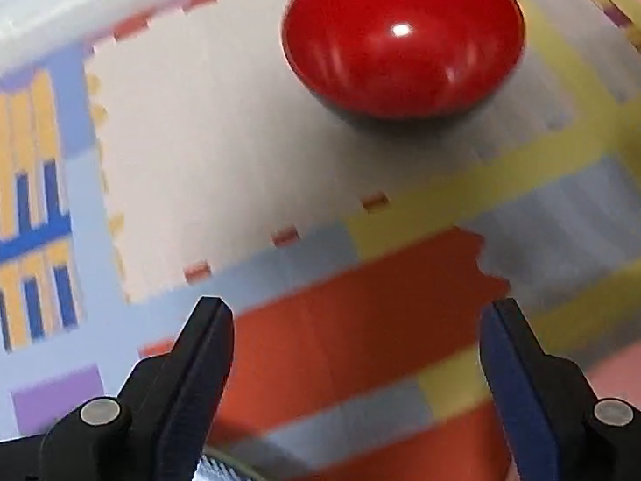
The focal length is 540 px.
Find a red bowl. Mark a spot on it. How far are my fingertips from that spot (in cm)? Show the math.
Where the fingertips would meet: at (355, 313), depth ≈ 13.1 cm
Red bowl: at (394, 33), depth ≈ 31.0 cm
Forward = object depth − fingertip depth = 31.0 − 13.1 = 17.9 cm
Right of the fingertips ≈ 2.3 cm
Down from the fingertips ≈ -11.7 cm
Total distance = √(forward² + right² + down²) = √(17.9² + 2.3² + (-11.7)²) = 21.5 cm
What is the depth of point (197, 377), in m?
0.091
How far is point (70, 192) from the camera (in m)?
0.300
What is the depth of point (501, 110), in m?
0.307
